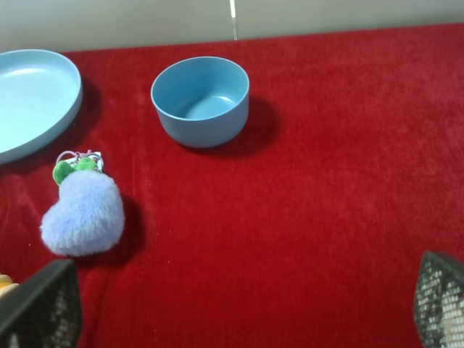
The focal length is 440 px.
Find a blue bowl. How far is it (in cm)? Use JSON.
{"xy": [200, 93], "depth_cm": 57.3}
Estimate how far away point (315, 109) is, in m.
0.556
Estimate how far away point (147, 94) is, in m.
0.597
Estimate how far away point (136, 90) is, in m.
0.604
